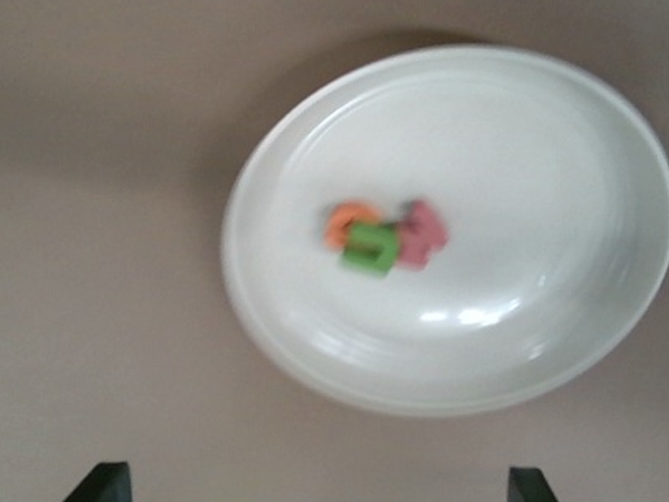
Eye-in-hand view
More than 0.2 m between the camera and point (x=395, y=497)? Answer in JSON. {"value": true}
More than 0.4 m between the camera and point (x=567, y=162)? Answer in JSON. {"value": false}
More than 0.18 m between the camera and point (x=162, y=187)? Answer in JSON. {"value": true}
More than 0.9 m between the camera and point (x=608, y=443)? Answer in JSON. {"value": false}
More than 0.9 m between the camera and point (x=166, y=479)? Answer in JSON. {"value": false}
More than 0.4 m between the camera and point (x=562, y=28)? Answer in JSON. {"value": false}
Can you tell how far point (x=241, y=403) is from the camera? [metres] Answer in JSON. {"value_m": 0.383}
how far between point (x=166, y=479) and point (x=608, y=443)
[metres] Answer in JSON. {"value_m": 0.288}
